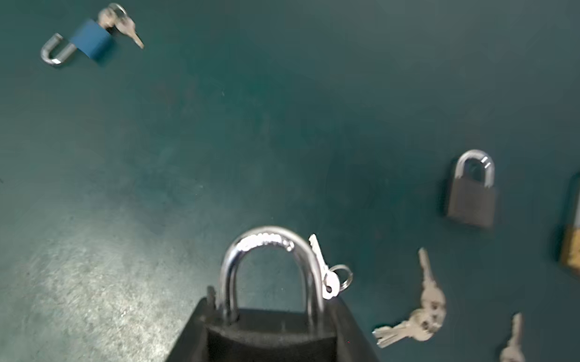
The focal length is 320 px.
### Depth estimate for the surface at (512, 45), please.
26.3 cm.

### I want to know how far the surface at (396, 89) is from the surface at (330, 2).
9.1 cm.

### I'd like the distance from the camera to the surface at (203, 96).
24.5 cm.

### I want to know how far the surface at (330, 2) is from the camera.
26.0 cm.

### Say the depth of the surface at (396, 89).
25.4 cm.

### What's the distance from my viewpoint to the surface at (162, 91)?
24.4 cm.

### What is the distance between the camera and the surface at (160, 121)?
24.1 cm.

